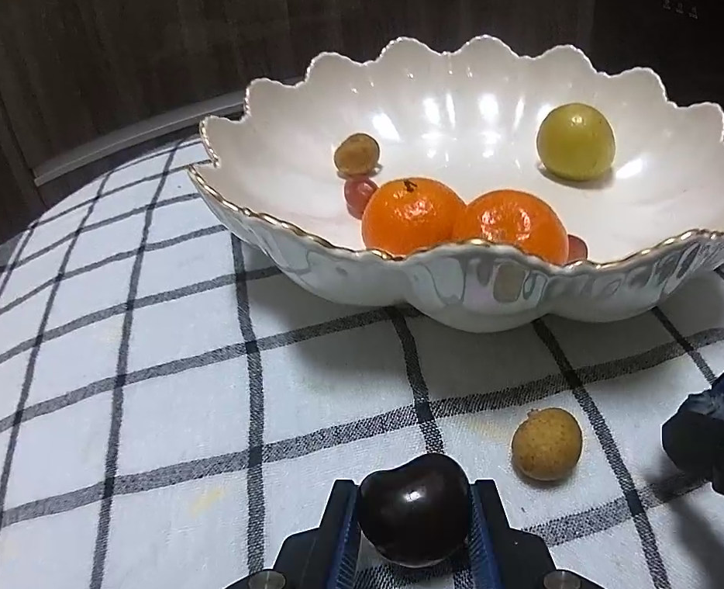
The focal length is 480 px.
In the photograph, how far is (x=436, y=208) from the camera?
190 millimetres

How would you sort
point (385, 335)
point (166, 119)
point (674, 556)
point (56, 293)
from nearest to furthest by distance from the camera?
point (674, 556) < point (385, 335) < point (56, 293) < point (166, 119)

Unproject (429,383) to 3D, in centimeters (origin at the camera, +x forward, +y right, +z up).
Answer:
(17.3, 2.5, -3.3)

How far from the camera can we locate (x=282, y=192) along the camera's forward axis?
0.819 ft

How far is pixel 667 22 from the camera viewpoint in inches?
20.55

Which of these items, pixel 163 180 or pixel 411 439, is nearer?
pixel 411 439

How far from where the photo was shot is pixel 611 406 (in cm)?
15.3

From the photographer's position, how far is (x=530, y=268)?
4.64 inches

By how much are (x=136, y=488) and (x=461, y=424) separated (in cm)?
12.1

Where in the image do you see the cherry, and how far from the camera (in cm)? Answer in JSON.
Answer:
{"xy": [413, 521], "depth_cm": 10.0}

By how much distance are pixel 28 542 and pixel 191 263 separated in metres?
0.163

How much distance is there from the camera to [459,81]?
32.2cm

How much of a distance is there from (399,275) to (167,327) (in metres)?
0.130

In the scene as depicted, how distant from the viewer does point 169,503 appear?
0.474 ft

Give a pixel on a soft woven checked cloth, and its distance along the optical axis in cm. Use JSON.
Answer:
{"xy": [109, 404], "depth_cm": 18.0}

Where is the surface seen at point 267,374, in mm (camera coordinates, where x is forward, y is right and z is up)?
(185, -38, -31)

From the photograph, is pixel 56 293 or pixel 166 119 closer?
pixel 56 293

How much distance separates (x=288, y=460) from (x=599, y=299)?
116 mm

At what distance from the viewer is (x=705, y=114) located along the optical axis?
0.214 metres

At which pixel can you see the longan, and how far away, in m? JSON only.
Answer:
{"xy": [547, 445], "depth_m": 0.128}
